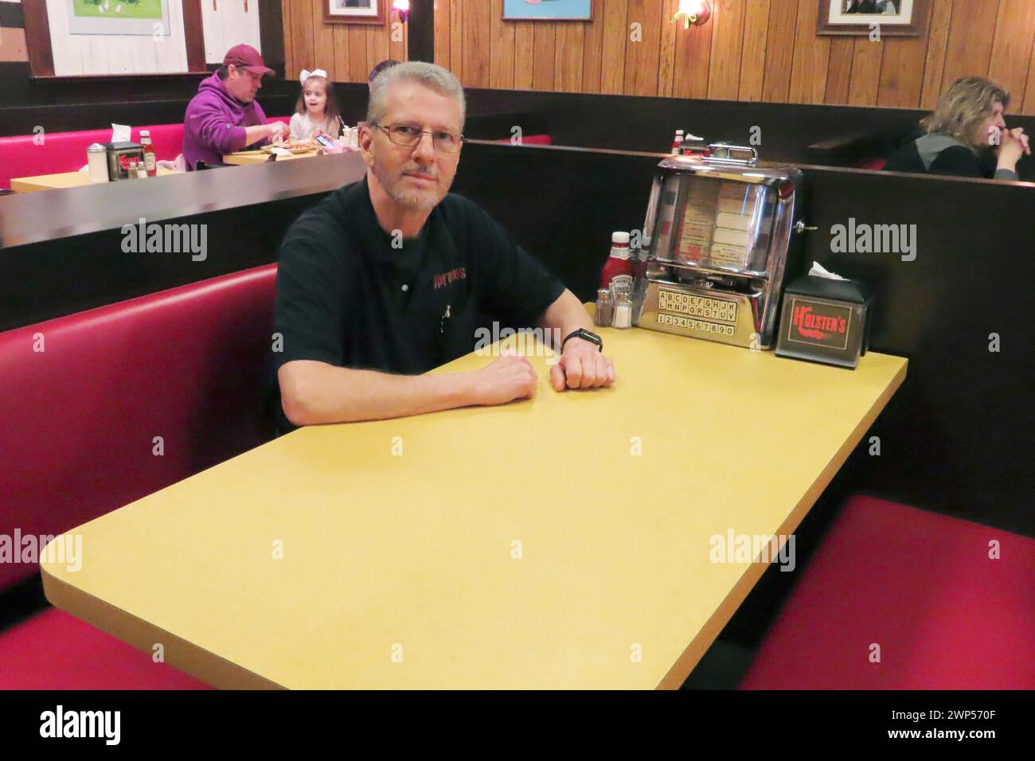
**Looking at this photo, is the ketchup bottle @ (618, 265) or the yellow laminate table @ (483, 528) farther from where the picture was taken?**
the ketchup bottle

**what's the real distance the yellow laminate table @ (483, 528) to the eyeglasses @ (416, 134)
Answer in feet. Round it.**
roughly 3 ft

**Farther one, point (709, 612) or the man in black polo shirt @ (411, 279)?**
the man in black polo shirt @ (411, 279)

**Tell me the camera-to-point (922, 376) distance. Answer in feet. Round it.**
roughly 8 ft

